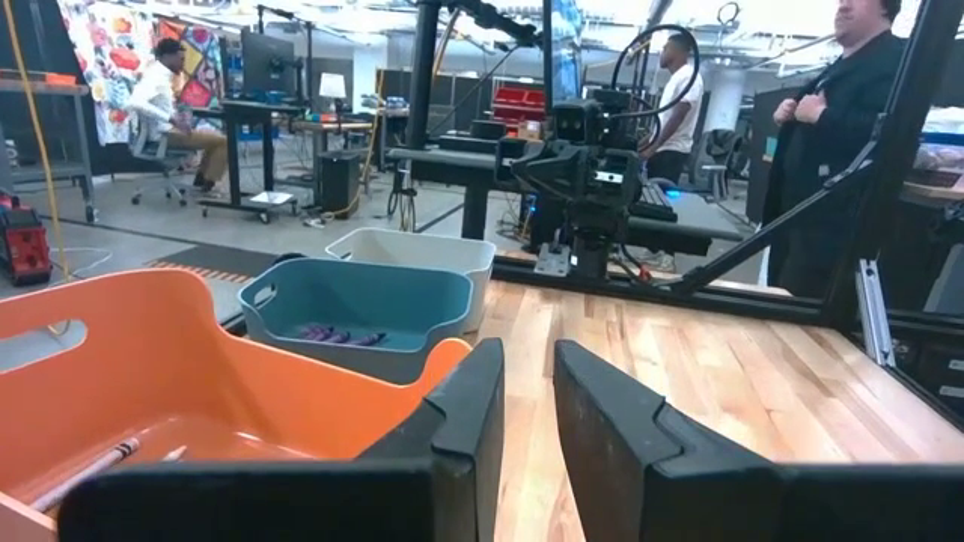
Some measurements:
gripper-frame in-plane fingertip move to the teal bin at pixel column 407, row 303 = 0.10 m left, 0.16 m down
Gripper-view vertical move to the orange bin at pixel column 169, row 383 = down
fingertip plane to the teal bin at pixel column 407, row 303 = 0.40 m
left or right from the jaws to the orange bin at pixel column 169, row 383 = left
